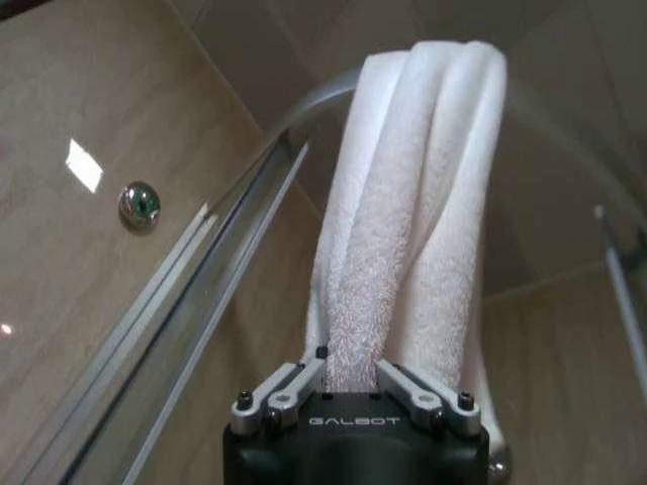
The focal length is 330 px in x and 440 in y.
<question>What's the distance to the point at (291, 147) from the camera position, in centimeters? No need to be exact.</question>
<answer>I'd say 66 centimeters.</answer>
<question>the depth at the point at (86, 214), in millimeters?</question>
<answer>It's roughly 744 millimeters from the lens.</answer>
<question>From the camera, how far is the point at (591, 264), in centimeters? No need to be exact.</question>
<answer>93 centimeters, roughly.</answer>
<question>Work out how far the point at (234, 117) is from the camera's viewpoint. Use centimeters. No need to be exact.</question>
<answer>It's 111 centimeters away.</answer>
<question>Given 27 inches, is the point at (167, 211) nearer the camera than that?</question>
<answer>Nope</answer>
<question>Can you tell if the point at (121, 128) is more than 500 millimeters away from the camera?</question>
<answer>Yep</answer>
